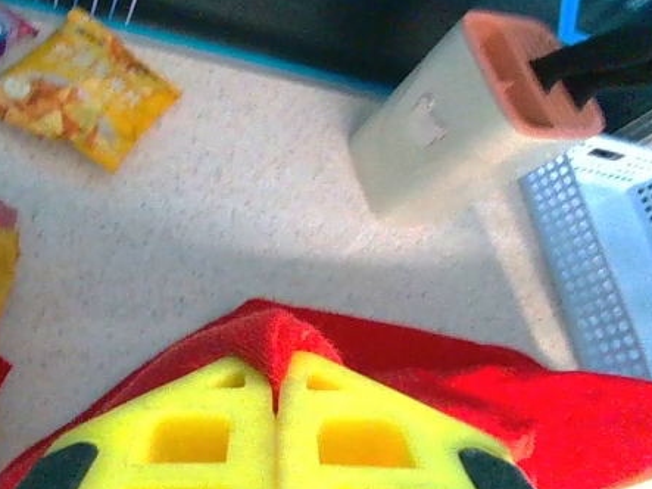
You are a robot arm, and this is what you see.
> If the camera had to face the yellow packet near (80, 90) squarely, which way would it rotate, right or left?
Left.
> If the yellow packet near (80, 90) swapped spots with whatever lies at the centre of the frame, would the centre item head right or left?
Left.
